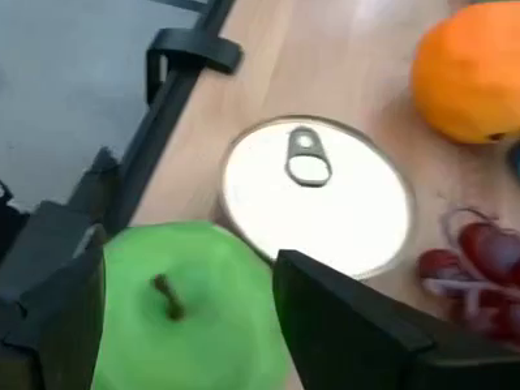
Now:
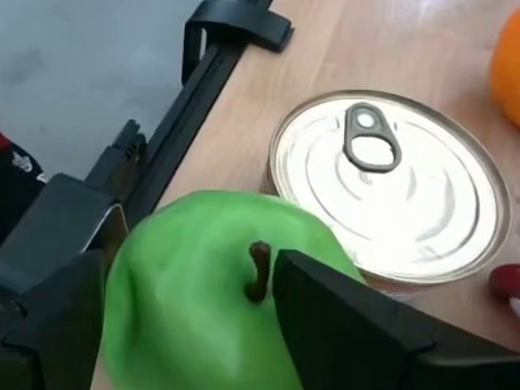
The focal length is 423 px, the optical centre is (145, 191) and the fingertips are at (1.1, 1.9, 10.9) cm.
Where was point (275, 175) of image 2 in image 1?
[227, 193]
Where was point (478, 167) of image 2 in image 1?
[394, 178]
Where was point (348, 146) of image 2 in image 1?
[289, 164]
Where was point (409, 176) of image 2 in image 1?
[340, 188]
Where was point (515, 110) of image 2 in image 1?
[433, 115]
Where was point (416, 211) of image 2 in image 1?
[347, 217]
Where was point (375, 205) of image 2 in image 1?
[313, 214]
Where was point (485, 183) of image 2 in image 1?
[399, 190]
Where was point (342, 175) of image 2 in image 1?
[283, 189]
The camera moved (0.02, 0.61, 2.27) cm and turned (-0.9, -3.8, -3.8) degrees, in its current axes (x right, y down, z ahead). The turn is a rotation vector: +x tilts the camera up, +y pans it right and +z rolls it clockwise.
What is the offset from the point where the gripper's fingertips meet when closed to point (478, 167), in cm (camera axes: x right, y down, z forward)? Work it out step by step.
Same point in image 1: (394, 178)
Lens distortion: small
Corrected for the turn = (394, 178) rotated by (0.9, 3.8, 3.8) degrees = (434, 189)
Disparity in x = 434 - 478 = -44 px
Pixels from centre = 434 - 145 = 289 px
Depth = (focal length · move right - pixels from centre · move ahead) / disparity = (423 · 0.02 - 289 · 2.27) / (-44) = (8.46 - 656.03) / (-44) = -647.57 / (-44) = 14.7 cm
Right of the camera = (x - centre x) · depth / focal length = (478 - 145) · 14.7 / 423 = 11.6 cm
Down from the camera = (y - centre y) · depth / focal length = (167 - 191) · 14.7 / 423 = -0.8 cm
Offset = (right, down, depth) - fingertips = (11.6, -0.8, 14.7) - (1.1, 1.9, 10.9) = (10.5, -2.7, 3.8) cm
Between the fingers? no
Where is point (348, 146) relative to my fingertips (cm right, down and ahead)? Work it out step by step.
Same point in image 1: (289, 164)
Lens distortion: small
Corrected for the turn = (289, 164) rotated by (0.9, 3.8, 3.8) degrees = (323, 167)
Disparity in x = 323 - 348 = -25 px
Pixels from centre = 323 - 145 = 178 px
Depth = (focal length · move right - pixels from centre · move ahead) / disparity = (423 · 0.02 - 178 · 2.27) / (-25) = (8.46 - 404.06) / (-25) = -395.6 / (-25) = 15.8 cm
Right of the camera = (x - centre x) · depth / focal length = (348 - 145) · 15.8 / 423 = 7.6 cm
Down from the camera = (y - centre y) · depth / focal length = (146 - 191) · 15.8 / 423 = -1.7 cm
Offset = (right, down, depth) - fingertips = (7.6, -1.7, 15.8) - (1.1, 1.9, 10.9) = (6.5, -3.6, 4.9) cm
Between the fingers? no
